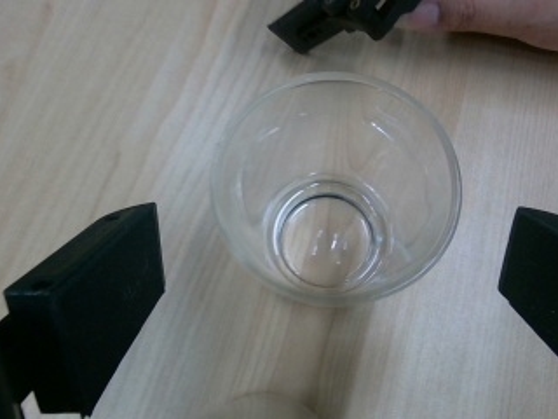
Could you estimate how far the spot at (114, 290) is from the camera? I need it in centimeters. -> 7.6 cm
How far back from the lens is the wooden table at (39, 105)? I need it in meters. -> 0.231 m
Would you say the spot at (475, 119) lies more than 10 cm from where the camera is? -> yes
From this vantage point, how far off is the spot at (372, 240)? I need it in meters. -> 0.186 m
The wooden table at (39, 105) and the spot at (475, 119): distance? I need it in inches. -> 9.9 in
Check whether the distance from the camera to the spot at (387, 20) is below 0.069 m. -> no
